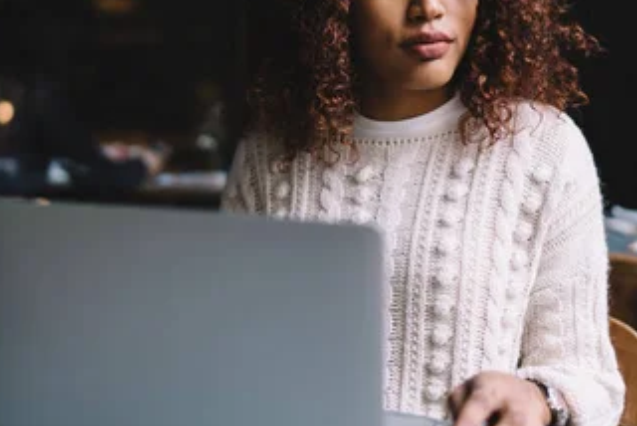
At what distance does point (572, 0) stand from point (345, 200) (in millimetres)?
2467

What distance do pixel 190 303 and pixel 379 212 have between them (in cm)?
70

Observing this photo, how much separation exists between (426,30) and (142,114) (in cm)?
255

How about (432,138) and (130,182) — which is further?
(130,182)

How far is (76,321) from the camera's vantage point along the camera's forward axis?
2.82 feet

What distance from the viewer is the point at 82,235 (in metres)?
0.84

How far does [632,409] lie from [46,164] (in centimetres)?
252

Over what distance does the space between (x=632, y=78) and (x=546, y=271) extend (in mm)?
2481

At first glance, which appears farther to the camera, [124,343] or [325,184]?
[325,184]

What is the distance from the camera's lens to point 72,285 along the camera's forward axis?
2.79 ft

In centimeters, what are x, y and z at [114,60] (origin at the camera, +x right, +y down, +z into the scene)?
(-69, -52, 382)

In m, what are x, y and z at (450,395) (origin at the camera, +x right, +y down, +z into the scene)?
(0.12, 0.17, 1.04)

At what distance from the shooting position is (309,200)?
5.09ft

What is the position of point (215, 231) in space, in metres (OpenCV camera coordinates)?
(-0.07, 0.01, 0.80)

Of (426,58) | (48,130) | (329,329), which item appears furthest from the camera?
(48,130)

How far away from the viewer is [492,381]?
3.41 feet

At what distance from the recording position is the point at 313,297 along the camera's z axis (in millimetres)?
796

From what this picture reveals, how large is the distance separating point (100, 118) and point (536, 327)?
105 inches

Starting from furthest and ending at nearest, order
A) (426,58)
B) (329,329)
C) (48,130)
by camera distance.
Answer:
(48,130)
(426,58)
(329,329)

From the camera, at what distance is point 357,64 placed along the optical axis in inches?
62.2

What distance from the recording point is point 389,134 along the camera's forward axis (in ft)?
5.03

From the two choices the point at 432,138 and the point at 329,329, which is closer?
the point at 329,329

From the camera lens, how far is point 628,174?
377cm
